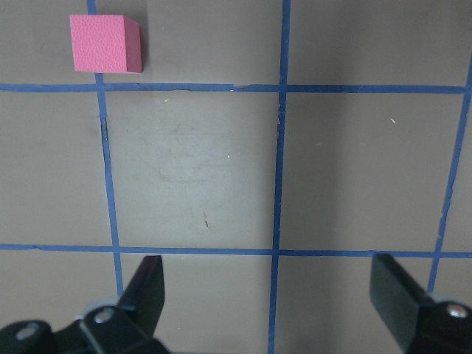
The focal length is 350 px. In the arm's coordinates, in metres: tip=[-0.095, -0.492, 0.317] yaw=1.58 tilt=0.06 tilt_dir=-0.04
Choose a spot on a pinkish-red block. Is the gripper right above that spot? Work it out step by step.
Pinkish-red block: pixel (105, 40)
Spot straight below the gripper: (256, 141)
Error right in the image ≈ -0.167 m
Error up in the image ≈ 0.126 m
Image right, in the arm's axes = (cos(yaw), sin(yaw)) = (cos(1.58), sin(1.58)) = (-0.009, 1.000)
Image up, in the arm's axes = (-sin(yaw), cos(yaw)) = (-1.000, -0.009)
Move = error right × image right + error up × image up = -0.167 × (-0.009, 1.000) + 0.126 × (-1.000, -0.009) = (-0.124, -0.168) m
New position = tip + move = (-0.095, -0.492) + (-0.124, -0.168) = (-0.219, -0.660) m
Distance to move = √((-0.124)² + (-0.168)²) = 0.209 m
Lined up (within 0.02 m)? 0.209 ≥ 0.02, so no
